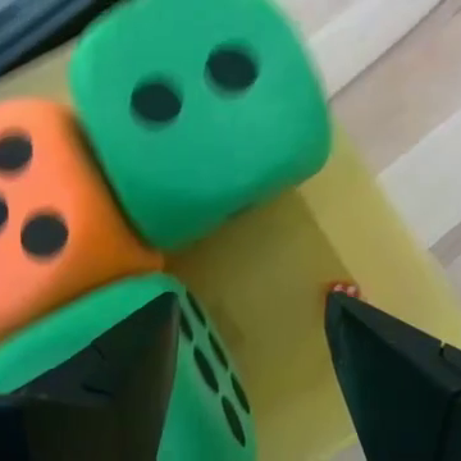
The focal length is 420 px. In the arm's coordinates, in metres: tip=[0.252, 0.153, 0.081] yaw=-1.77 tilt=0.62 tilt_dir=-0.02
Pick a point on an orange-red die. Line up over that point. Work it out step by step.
Orange-red die: at (10, 237)
Spot straight below the gripper: (264, 324)
Error right in the image ~ -0.081 m
Error up in the image ~ 0.024 m
Image right, in the arm's axes = (cos(yaw), sin(yaw)) = (cos(-1.77), sin(-1.77)) = (-0.198, -0.980)
Image up, in the arm's axes = (-sin(yaw), cos(yaw)) = (0.980, -0.198)
Move = error right * image right + error up * image up = -0.081 * (-0.198, -0.980) + 0.024 * (0.980, -0.198) = (0.040, 0.075) m
New position = tip + move = (0.252, 0.153) + (0.040, 0.075) = (0.292, 0.228) m
Length of the move = sqrt(0.040**2 + 0.075**2) = 0.085 m
Lined up already (within 0.02 m)? 0.085 >= 0.02, so no
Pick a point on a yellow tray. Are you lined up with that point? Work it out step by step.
Yellow tray: at (323, 236)
Spot straight below the gripper: (264, 324)
Error right in the image ~ 0.030 m
Error up in the image ~ 0.043 m
Image right, in the arm's axes = (cos(yaw), sin(yaw)) = (cos(-1.77), sin(-1.77)) = (-0.198, -0.980)
Image up, in the arm's axes = (-sin(yaw), cos(yaw)) = (0.980, -0.198)
Move = error right * image right + error up * image up = 0.030 * (-0.198, -0.980) + 0.043 * (0.980, -0.198) = (0.036, -0.038) m
New position = tip + move = (0.252, 0.153) + (0.036, -0.038) = (0.288, 0.115) m
Length of the move = sqrt(0.036**2 + (-0.038)**2) = 0.052 m
Lined up (within 0.02 m)? 0.052 >= 0.02, so no
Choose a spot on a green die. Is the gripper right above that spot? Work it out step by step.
Green die: at (197, 95)
Spot straight below the gripper: (264, 324)
Error right in the image ~ -0.018 m
Error up in the image ~ 0.068 m
Image right, in the arm's axes = (cos(yaw), sin(yaw)) = (cos(-1.77), sin(-1.77)) = (-0.198, -0.980)
Image up, in the arm's axes = (-sin(yaw), cos(yaw)) = (0.980, -0.198)
Move = error right * image right + error up * image up = -0.018 * (-0.198, -0.980) + 0.068 * (0.980, -0.198) = (0.070, 0.004) m
New position = tip + move = (0.252, 0.153) + (0.070, 0.004) = (0.322, 0.157) m
Length of the move = sqrt(0.070**2 + 0.004**2) = 0.070 m
Lined up (within 0.02 m)? 0.070 >= 0.02, so no
